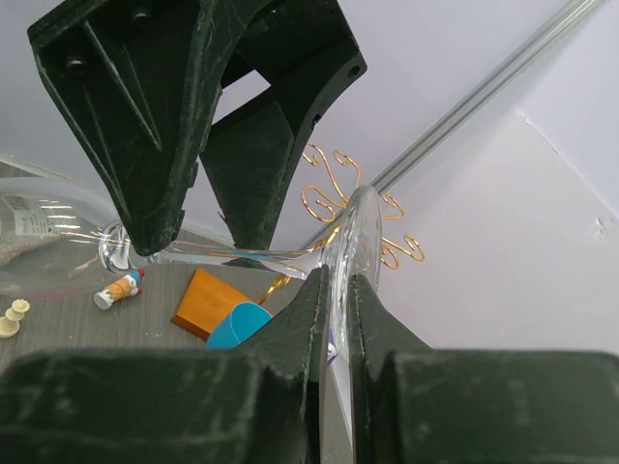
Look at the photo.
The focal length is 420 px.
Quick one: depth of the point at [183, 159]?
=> approx. 14.6 centimeters
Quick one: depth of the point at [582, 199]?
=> approx. 62.8 centimeters
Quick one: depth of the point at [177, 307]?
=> approx. 69.8 centimeters
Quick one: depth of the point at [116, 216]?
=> approx. 18.7 centimeters
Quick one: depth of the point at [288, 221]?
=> approx. 100.2 centimeters
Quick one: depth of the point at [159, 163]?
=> approx. 14.8 centimeters
